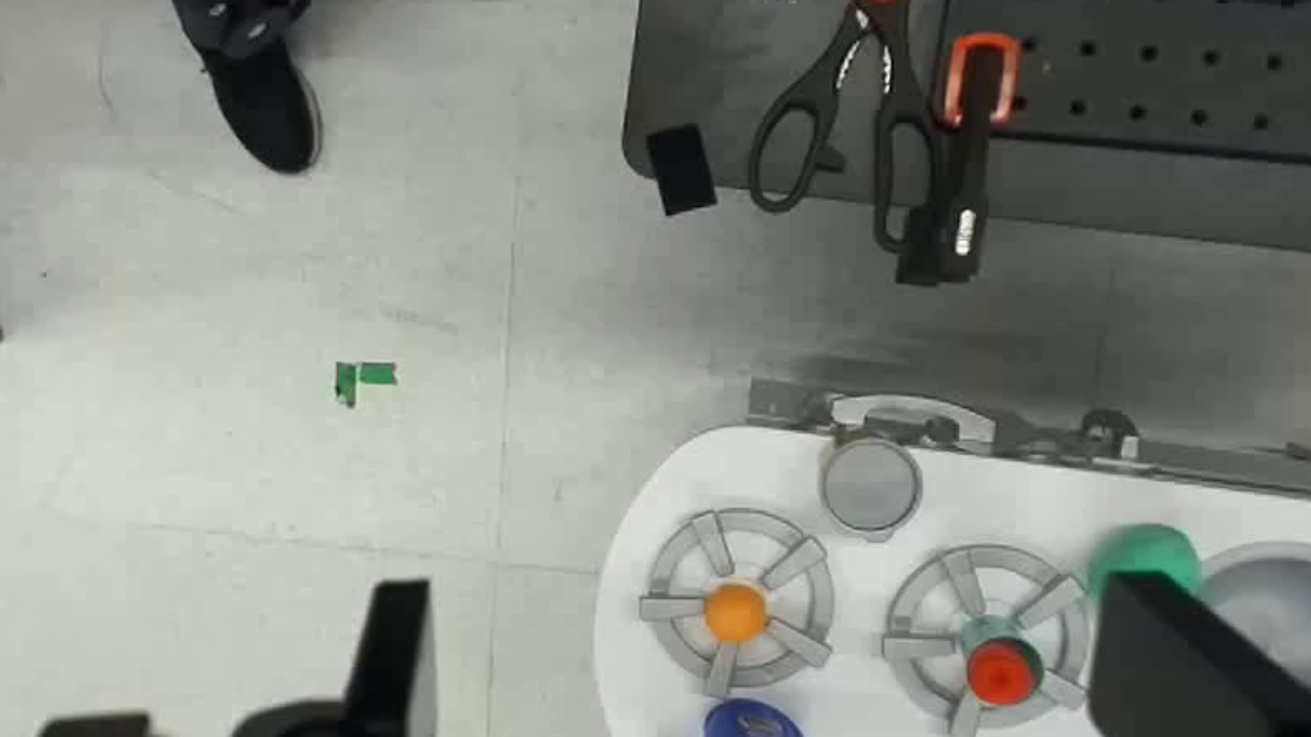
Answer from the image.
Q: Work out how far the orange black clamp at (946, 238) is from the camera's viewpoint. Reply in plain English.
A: The camera is 57.2 cm from the orange black clamp at (946, 238).
